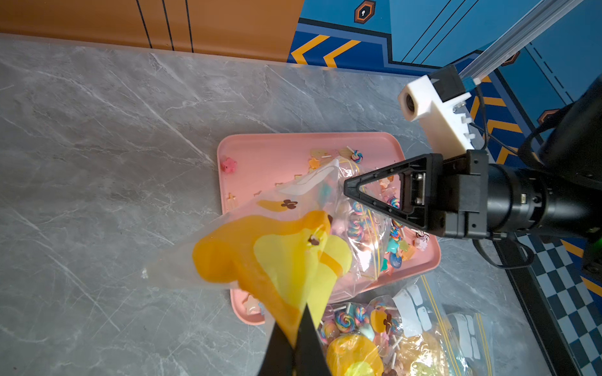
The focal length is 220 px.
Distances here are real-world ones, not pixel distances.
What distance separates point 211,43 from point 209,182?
0.28m

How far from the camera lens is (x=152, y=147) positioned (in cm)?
32.2

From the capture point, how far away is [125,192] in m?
0.29

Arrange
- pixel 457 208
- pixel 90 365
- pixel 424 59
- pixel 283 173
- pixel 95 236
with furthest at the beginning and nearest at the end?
pixel 424 59 → pixel 283 173 → pixel 95 236 → pixel 90 365 → pixel 457 208

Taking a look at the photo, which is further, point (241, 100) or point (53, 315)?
point (241, 100)

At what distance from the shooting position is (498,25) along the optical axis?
0.56m

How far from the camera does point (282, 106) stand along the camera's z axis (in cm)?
43.1

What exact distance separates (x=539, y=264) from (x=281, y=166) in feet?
1.79

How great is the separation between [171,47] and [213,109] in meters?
0.17

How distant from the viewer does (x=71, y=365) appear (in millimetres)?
222

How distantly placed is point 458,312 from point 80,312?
1.788 ft

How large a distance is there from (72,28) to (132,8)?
107 mm

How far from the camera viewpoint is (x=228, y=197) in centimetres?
33.0

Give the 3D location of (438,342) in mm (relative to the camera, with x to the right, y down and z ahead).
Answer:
(196, 207, 319)

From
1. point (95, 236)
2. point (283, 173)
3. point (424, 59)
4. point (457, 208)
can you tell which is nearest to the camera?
point (457, 208)

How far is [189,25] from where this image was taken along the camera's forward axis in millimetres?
389

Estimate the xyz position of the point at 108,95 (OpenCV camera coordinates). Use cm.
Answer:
(-30.1, -13.6, 32.7)

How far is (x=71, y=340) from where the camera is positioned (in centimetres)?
22.8

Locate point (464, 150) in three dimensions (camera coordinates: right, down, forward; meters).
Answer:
(0.143, -0.031, 0.194)

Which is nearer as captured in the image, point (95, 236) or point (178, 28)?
point (95, 236)

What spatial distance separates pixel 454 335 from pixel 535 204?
0.25m

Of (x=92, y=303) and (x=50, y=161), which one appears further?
(x=50, y=161)

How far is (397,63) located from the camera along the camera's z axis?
597 mm
